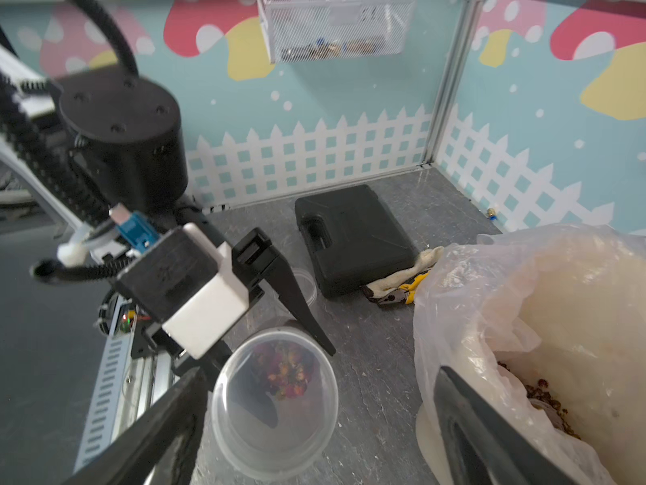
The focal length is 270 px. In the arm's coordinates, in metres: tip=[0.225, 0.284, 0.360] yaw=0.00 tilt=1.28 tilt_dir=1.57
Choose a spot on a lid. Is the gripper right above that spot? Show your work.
Lid: at (273, 403)
Where the gripper would land: (322, 417)
Gap right in the image ≈ -0.021 m
Gap up in the image ≈ 0.004 m
Image right, in the arm's axes = (cos(yaw), sin(yaw)) = (cos(0.00), sin(0.00)) = (1.000, 0.000)
Image up, in the arm's axes = (-sin(yaw), cos(yaw)) = (0.000, 1.000)
Move = gap right × image right + gap up × image up = -0.021 × (1.000, 0.000) + 0.004 × (0.000, 1.000) = (-0.021, 0.004) m
New position = tip + move = (0.225, 0.284) + (-0.021, 0.004) = (0.204, 0.288) m
Distance to move = √((-0.021)² + 0.004²) = 0.021 m
Lined up (within 0.02 m)? 0.021 ≥ 0.02, so no
